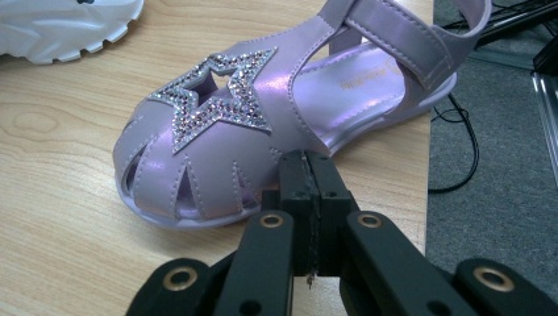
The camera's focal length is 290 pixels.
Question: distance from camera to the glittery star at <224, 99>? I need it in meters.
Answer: 0.104m or so.

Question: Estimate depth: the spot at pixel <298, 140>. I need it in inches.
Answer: I'd estimate 3.7in.

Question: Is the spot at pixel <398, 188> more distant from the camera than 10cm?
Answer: Yep.

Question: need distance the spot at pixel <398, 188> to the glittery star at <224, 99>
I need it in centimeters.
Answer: It comes to 9.1cm.

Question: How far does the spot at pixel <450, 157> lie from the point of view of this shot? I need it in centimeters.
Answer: It's roughly 86.9cm from the lens.

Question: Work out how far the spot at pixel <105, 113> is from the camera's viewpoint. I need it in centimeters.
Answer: The camera is 15.6cm from the spot at pixel <105, 113>.

